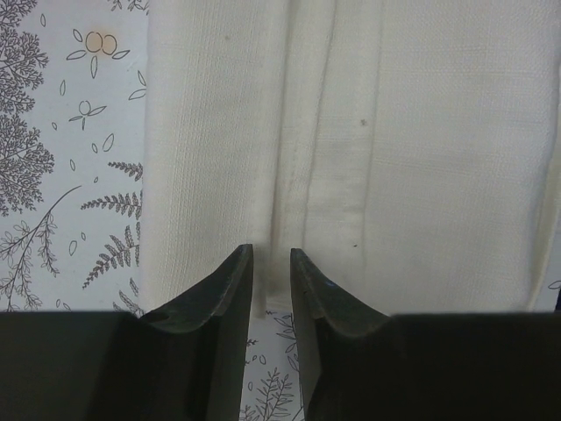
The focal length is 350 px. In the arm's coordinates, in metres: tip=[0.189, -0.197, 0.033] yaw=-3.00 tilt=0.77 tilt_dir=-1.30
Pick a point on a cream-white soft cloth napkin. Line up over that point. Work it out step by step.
Cream-white soft cloth napkin: pixel (374, 135)
Spot straight below the gripper: (272, 251)
Error right in the picture ≈ 0.045 m
Error up in the picture ≈ 0.051 m
Picture right, in the arm's axes = (cos(yaw), sin(yaw)) = (cos(-3.00), sin(-3.00)) = (-0.990, -0.141)
Picture up, in the arm's axes = (-sin(yaw), cos(yaw)) = (0.141, -0.990)
Move = error right · picture right + error up · picture up = 0.045 · (-0.990, -0.141) + 0.051 · (0.141, -0.990) = (-0.037, -0.057) m
New position = tip + move = (0.189, -0.197) + (-0.037, -0.057) = (0.152, -0.254) m
Length of the move = √((-0.037)² + (-0.057)²) = 0.068 m
Lined up before moving (within 0.02 m)? 0.068 ≥ 0.02, so no
